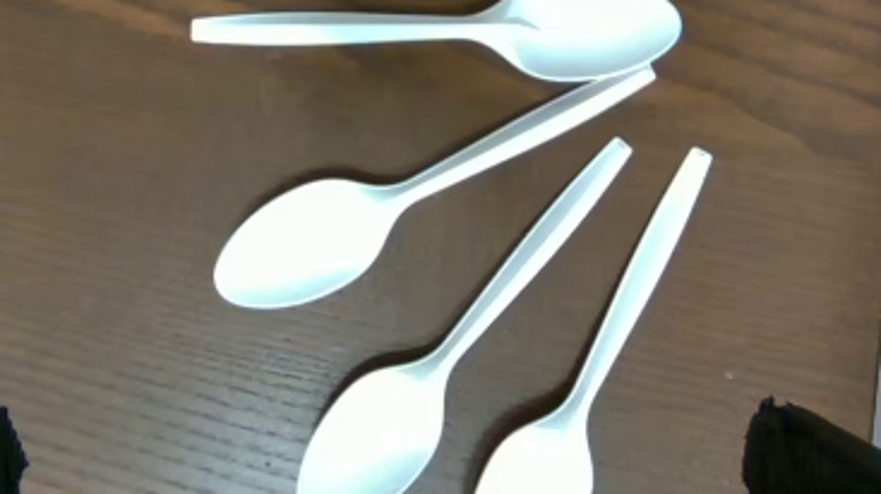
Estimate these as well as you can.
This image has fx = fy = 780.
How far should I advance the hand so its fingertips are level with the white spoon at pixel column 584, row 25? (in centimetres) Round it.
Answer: 19 centimeters
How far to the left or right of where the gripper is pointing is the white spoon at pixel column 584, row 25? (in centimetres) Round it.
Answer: right by 7 centimeters
